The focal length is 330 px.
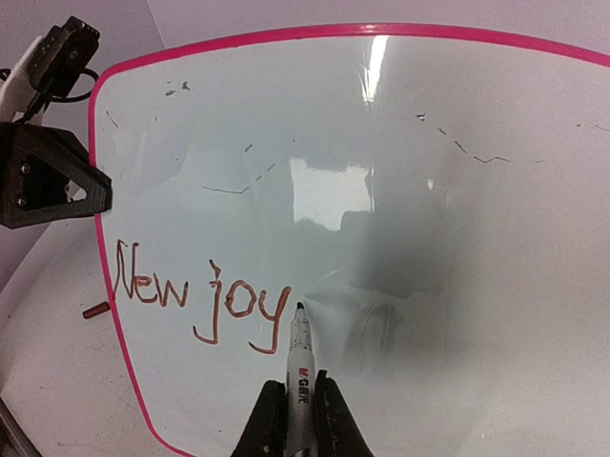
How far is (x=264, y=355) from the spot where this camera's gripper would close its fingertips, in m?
0.081

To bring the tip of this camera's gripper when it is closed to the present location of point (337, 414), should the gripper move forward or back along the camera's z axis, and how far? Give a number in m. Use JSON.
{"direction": "back", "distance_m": 0.022}

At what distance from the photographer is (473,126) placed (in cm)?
11.6

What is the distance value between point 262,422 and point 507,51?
0.156 m

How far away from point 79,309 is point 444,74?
1.576 feet

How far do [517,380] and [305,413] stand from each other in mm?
128

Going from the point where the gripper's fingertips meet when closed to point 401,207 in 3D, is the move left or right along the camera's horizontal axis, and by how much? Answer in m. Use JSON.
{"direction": "right", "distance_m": 0.041}

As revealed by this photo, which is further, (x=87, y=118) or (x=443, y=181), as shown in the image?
(x=87, y=118)

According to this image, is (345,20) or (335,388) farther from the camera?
(345,20)

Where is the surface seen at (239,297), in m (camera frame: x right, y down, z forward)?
(-0.030, 0.035, 0.166)

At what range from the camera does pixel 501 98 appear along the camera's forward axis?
4.28 inches

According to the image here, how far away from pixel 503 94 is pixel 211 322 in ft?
0.600

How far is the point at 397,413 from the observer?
0.156 m

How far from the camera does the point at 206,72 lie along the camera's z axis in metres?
0.141

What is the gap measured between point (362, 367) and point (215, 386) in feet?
0.312

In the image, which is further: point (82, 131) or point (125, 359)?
point (82, 131)

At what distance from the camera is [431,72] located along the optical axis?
0.377ft

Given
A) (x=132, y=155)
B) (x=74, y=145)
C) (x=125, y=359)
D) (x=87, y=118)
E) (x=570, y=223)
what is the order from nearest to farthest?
(x=570, y=223) → (x=132, y=155) → (x=74, y=145) → (x=125, y=359) → (x=87, y=118)

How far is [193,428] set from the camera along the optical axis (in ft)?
0.685

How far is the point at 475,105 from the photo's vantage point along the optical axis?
0.371 ft

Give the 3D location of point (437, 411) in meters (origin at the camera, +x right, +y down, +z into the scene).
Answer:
(0.076, 0.099, 0.150)

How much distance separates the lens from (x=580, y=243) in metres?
0.111

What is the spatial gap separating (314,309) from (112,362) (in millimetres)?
303

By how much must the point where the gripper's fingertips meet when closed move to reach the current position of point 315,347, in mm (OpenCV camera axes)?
(7, 8, 66)

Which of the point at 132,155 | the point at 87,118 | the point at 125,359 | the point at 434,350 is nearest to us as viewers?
the point at 434,350

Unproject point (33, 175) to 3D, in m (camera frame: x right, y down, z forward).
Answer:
(-0.171, -0.036, 0.164)

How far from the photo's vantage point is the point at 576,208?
0.108m
